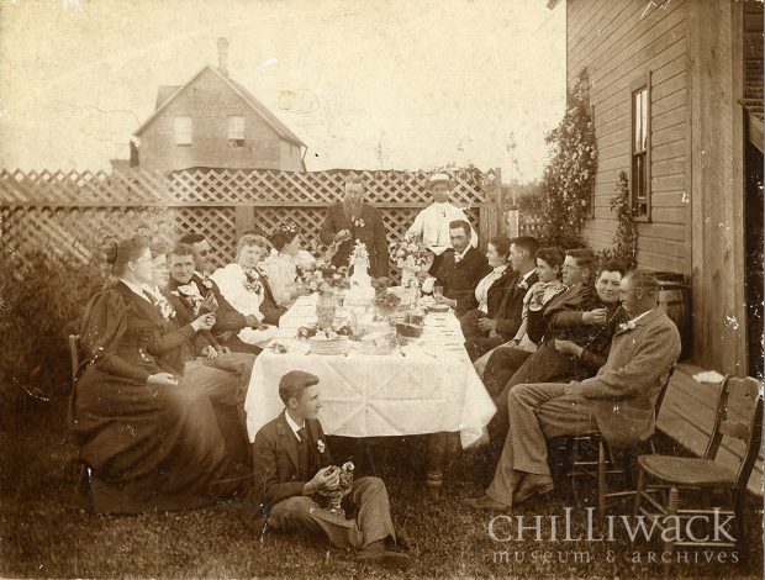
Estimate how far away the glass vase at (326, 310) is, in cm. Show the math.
Edge pixels: (326, 291), (324, 330)
True span ≈ 21.6 cm
Apparent span = √((326 - 324)² + (330 - 291)²) = 39 px
Focal length ≈ 680 px
Distance from the camera = focal length · true span / apparent span = 680 · 21.6 / 39 = 376.6 cm
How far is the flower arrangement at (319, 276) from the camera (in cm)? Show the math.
Edge pixels: (298, 278), (347, 274)
True span ≈ 28.9 cm
Apparent span = √((347 - 298)² + (278 - 274)²) = 49 px
Distance from the camera = focal length · true span / apparent span = 680 · 28.9 / 49 = 401.1 cm
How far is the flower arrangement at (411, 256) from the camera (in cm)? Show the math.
Edge pixels: (389, 255), (432, 256)
True span ≈ 29.3 cm
Apparent span = √((432 - 389)² + (256 - 255)²) = 43 px
Distance from the camera = focal length · true span / apparent span = 680 · 29.3 / 43 = 463.3 cm
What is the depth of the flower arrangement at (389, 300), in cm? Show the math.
Edge pixels: (375, 300), (401, 300)
True span ≈ 15.2 cm
Apparent span = 401 - 375 = 26 px
Distance from the camera = focal length · true span / apparent span = 680 · 15.2 / 26 = 397.5 cm
